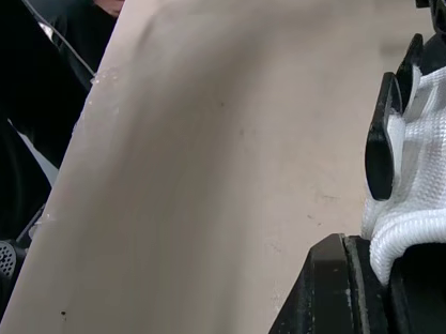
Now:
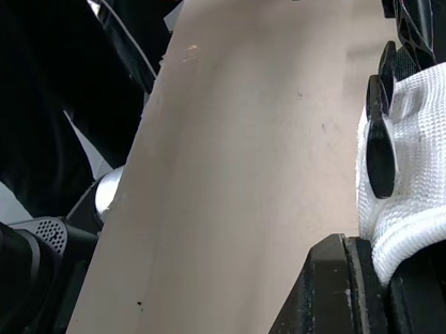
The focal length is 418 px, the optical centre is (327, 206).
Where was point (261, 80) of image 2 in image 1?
[190, 93]
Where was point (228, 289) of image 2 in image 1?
[150, 293]
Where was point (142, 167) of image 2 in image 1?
[73, 183]
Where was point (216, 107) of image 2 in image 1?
[146, 121]
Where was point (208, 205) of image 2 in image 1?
[134, 214]
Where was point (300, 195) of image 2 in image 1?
[222, 199]
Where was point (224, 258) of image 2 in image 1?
[148, 264]
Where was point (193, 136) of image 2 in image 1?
[123, 150]
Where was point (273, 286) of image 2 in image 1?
[193, 287]
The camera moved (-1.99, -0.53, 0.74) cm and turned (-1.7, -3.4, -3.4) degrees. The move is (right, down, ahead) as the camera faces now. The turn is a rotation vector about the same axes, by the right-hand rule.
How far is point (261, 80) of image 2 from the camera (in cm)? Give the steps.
Same point in image 1: (190, 93)
Lens distortion: small
Corrected for the turn = (190, 93) rotated by (1.7, 3.4, 3.4) degrees = (223, 74)
Disparity in x = 223 − 261 = -38 px
Pixels from centre = 223 − 327 = -104 px
Depth = (focal length × move right − pixels from centre × move ahead) / disparity = (418 × (-1.99) − (-104) × 0.74) / (-38) = (-831.82 − (-76.96)) / (-38) = -754.86 / (-38) = 19.9 cm
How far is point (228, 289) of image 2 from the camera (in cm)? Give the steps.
Same point in image 1: (150, 293)
Lens distortion: small
Corrected for the turn = (150, 293) rotated by (1.7, 3.4, 3.4) degrees = (175, 269)
Disparity in x = 175 − 228 = -53 px
Pixels from centre = 175 − 327 = -152 px
Depth = (focal length × move right − pixels from centre × move ahead) / disparity = (418 × (-1.99) − (-152) × 0.74) / (-53) = (-831.82 − (-112.48)) / (-53) = -719.34 / (-53) = 13.6 cm
